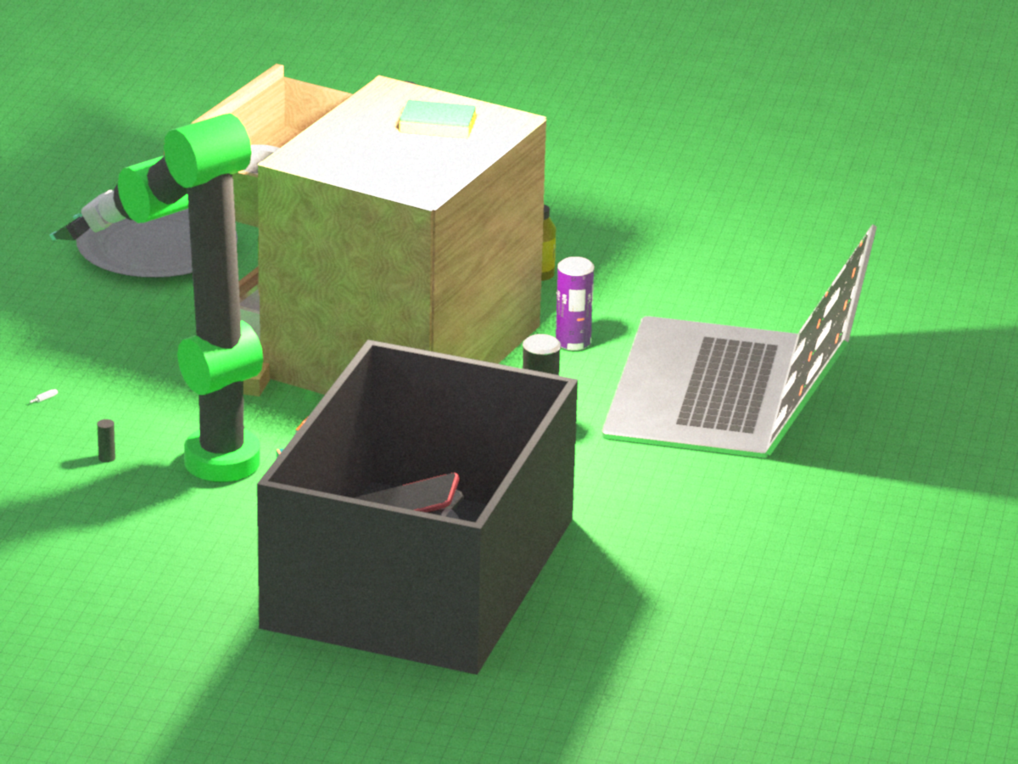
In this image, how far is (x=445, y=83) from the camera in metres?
6.033

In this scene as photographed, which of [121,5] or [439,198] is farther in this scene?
[121,5]

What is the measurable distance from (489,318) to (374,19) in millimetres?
1277

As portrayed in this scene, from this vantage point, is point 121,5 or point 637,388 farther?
point 121,5

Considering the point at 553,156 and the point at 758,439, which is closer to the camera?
the point at 758,439

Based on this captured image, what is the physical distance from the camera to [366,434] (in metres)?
4.833

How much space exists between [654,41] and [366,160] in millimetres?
1323

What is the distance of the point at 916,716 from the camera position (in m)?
4.440

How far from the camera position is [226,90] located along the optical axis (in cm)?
598.9

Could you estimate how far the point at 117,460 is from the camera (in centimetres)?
493.1

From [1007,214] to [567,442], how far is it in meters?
1.226

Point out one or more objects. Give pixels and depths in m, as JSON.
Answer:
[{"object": "laptop", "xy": [731, 374], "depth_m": 5.158}, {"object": "can", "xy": [574, 303], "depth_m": 5.188}]

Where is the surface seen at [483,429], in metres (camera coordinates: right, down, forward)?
(-0.035, 0.065, 4.792)

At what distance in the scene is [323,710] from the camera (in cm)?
441.9

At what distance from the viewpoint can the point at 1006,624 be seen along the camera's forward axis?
182.09 inches

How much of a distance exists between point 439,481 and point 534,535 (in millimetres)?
169

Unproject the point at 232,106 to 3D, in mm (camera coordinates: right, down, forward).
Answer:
(-406, -405, 5192)

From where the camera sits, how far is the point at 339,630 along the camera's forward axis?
14.874 ft
